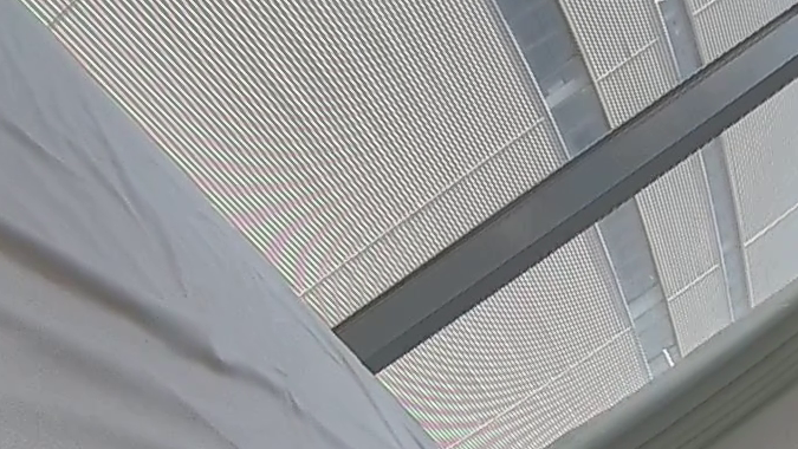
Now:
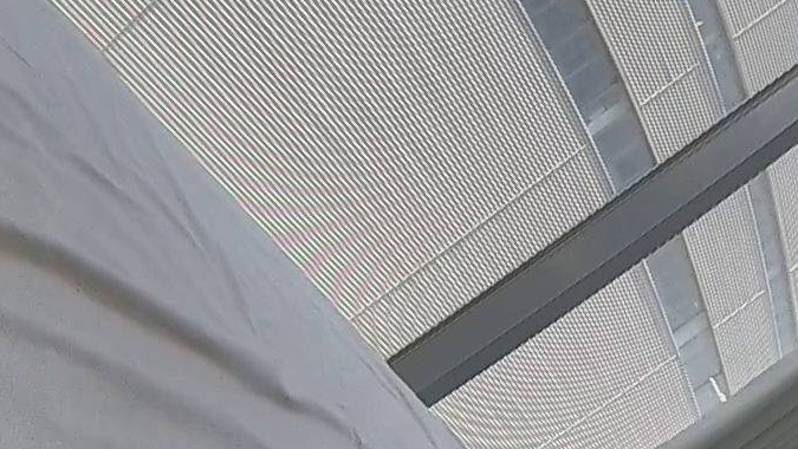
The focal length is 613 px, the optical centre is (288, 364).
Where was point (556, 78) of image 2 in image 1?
[515, 50]
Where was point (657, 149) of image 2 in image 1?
[613, 121]
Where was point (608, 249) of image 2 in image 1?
[556, 216]
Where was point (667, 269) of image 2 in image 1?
[622, 241]
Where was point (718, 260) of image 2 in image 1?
[672, 233]
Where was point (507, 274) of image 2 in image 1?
[453, 242]
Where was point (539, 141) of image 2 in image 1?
[499, 113]
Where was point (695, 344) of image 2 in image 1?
[650, 316]
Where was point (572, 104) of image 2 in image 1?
[531, 76]
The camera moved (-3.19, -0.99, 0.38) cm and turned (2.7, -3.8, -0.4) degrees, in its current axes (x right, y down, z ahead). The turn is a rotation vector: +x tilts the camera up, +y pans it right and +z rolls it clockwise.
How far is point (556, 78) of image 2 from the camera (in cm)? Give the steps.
Same point in image 1: (515, 50)
Lens distortion: too large to triangulate
Depth: about 121.4 cm
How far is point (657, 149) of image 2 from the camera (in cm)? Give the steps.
Same point in image 1: (613, 121)
Lens distortion: too large to triangulate
Depth: about 134.7 cm
